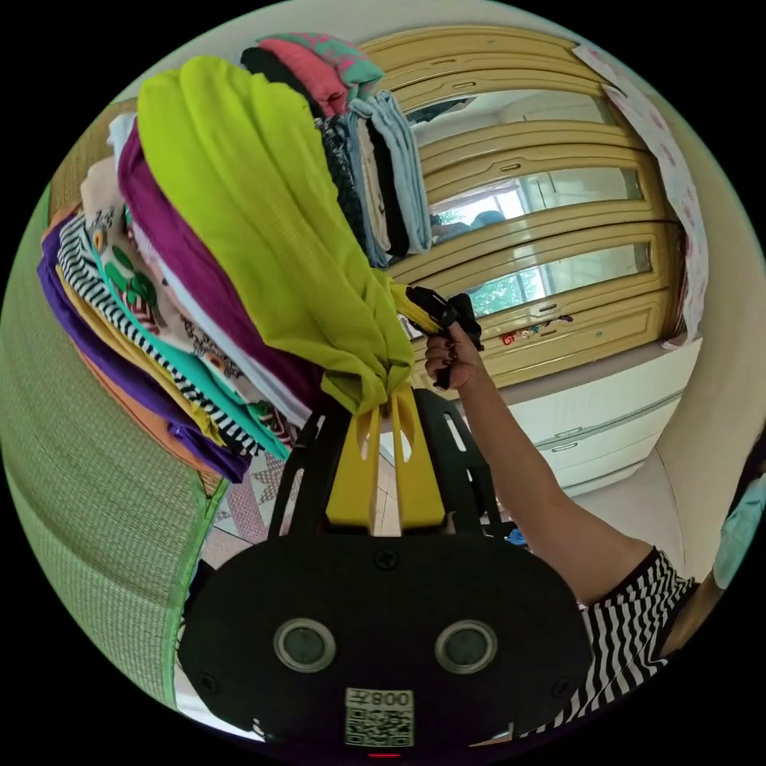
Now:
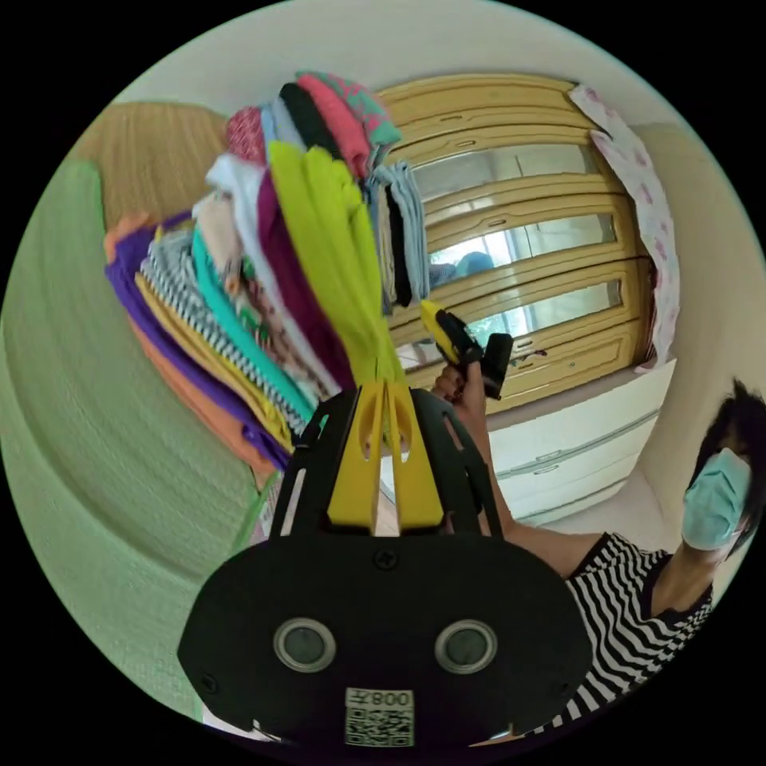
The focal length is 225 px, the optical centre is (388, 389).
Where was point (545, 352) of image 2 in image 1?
[570, 317]
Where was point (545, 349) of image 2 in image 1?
[570, 315]
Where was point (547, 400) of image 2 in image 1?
[570, 372]
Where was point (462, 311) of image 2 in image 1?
[472, 269]
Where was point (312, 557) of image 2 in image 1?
on the gripper
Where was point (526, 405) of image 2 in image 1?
[549, 376]
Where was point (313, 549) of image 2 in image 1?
on the gripper
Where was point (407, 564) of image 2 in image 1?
on the gripper
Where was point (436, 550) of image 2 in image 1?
on the gripper
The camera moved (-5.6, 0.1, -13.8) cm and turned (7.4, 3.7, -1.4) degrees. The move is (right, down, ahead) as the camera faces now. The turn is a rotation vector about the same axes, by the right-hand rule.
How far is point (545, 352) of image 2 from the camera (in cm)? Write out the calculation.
In image 1: (570, 317)
Lens distortion: too large to triangulate
Estimated depth ≈ 109.2 cm
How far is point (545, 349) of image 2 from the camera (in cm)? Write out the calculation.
In image 1: (570, 315)
Lens distortion: too large to triangulate
Estimated depth ≈ 108.2 cm
